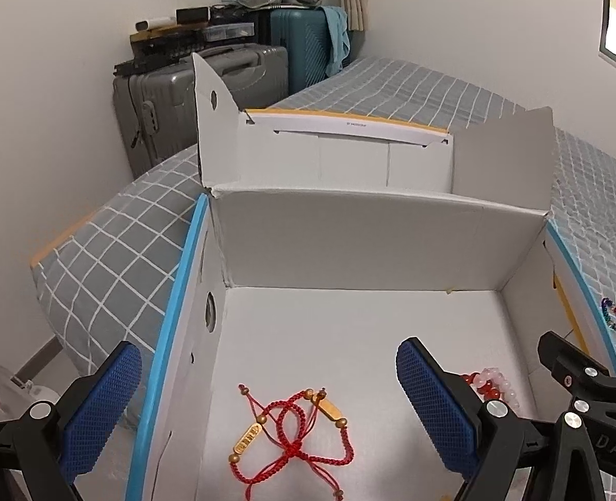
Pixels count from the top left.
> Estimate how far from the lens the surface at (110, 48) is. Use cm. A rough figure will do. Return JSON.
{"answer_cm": 56}
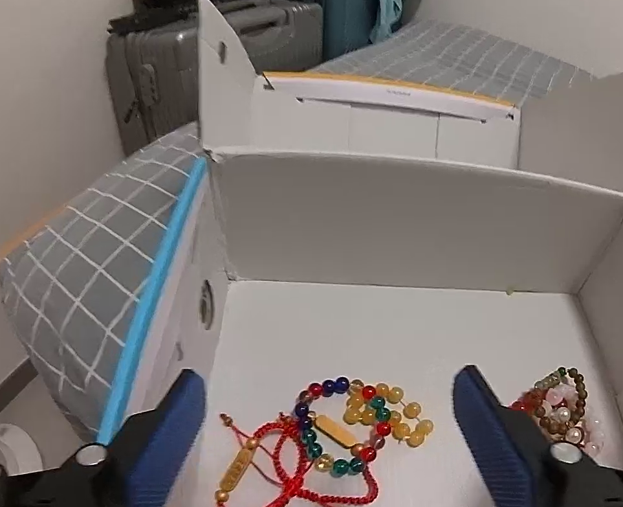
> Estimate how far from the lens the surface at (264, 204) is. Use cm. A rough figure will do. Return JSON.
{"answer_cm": 27}
